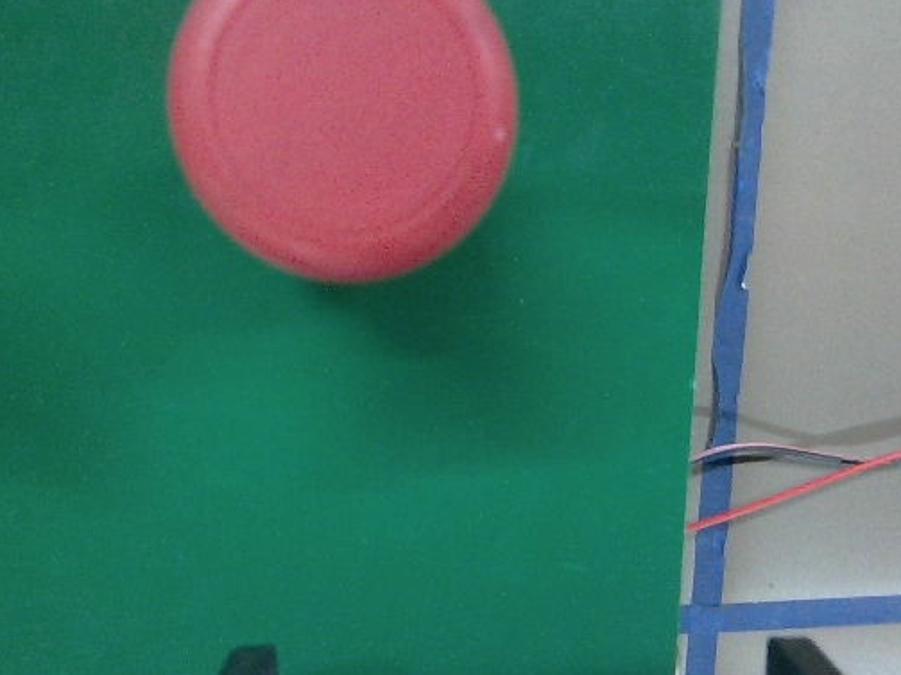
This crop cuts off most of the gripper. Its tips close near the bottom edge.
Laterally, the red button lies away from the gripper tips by 2.8 centimetres left.
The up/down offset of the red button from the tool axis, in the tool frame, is 10.3 centimetres up.
